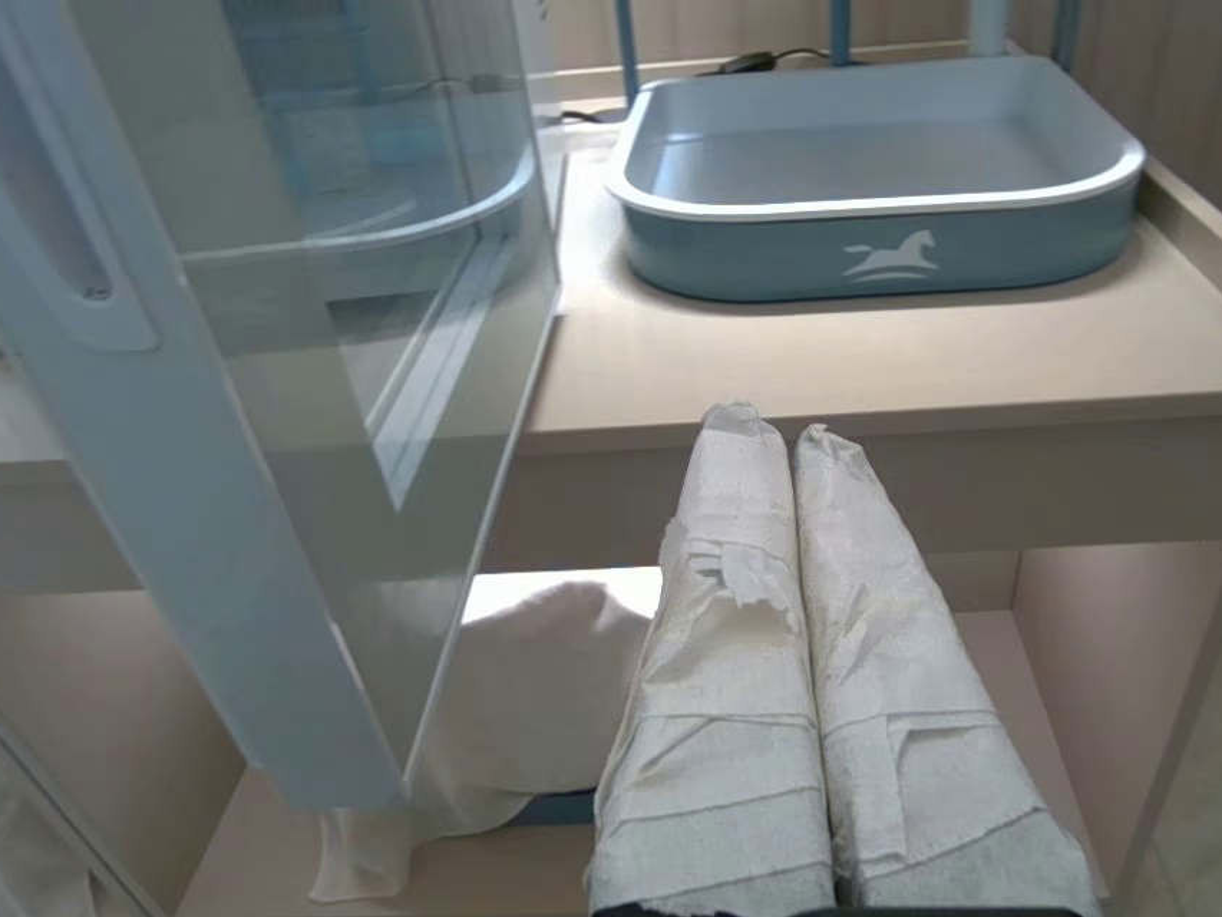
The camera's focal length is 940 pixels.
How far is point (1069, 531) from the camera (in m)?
0.52
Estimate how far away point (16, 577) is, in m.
0.56
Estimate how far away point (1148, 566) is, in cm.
66.2
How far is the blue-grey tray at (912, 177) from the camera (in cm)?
57.0
